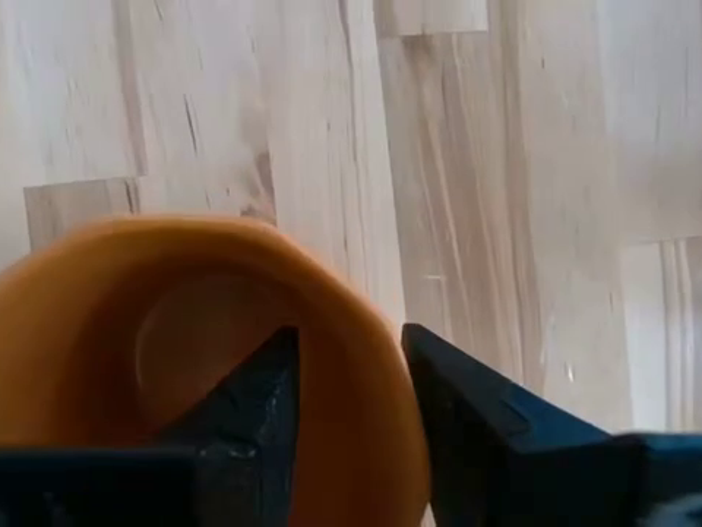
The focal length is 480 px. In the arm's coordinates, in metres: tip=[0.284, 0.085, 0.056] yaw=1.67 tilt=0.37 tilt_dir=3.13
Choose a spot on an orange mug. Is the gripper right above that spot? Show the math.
Orange mug: pixel (92, 341)
Spot straight below the gripper: (354, 344)
Error right in the image: about -0.069 m
Error up in the image: about -0.002 m
Image right, in the arm's axes = (cos(yaw), sin(yaw)) = (cos(1.67), sin(1.67)) = (-0.099, 0.995)
Image up, in the arm's axes = (-sin(yaw), cos(yaw)) = (-0.995, -0.099)
Move = error right * image right + error up * image up = -0.069 * (-0.099, 0.995) + (-0.002) * (-0.995, -0.099) = (0.009, -0.068) m
Goal = tip + move = (0.284, 0.085) + (0.009, -0.068) = (0.293, 0.017) m
Distance to move = sqrt(0.009^2 + (-0.068)^2) = 0.069 m
Lined up (within 0.02 m)? 0.069 >= 0.02, so no
